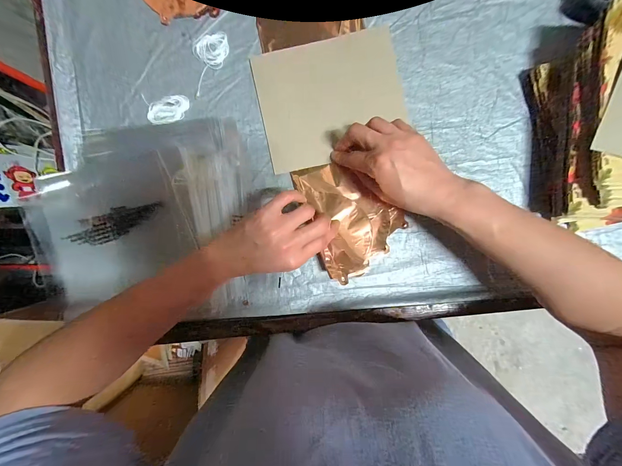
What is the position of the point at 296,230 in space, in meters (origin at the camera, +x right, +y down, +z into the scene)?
(-0.016, -0.003, 0.288)

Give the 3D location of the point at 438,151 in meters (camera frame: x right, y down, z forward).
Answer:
(0.174, -0.112, 0.356)

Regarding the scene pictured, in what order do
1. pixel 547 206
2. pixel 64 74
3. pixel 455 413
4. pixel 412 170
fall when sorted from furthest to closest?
pixel 64 74 > pixel 547 206 > pixel 412 170 > pixel 455 413

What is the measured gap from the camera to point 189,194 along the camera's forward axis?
1.142ft

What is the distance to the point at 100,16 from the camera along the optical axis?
0.38 metres

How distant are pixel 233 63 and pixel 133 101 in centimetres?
15.3

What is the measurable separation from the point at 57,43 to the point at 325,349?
1.834 feet

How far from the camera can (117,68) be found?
375 millimetres

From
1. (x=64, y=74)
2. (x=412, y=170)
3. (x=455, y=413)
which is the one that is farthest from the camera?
(x=64, y=74)

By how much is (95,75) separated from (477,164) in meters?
0.55

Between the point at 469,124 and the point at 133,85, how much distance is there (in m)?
0.47

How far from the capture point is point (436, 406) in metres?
0.19

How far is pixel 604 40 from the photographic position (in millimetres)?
283

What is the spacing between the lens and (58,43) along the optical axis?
0.37 m

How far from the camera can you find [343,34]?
35.8cm

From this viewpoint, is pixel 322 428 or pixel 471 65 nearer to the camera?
pixel 322 428

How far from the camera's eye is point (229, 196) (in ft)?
1.19

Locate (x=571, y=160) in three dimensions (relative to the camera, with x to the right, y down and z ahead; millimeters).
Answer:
(302, -84, 303)

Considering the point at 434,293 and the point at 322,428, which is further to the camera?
the point at 434,293

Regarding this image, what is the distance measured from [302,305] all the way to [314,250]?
9.7 cm

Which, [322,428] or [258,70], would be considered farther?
[258,70]

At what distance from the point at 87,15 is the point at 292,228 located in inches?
17.35

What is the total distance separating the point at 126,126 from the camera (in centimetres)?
37.5
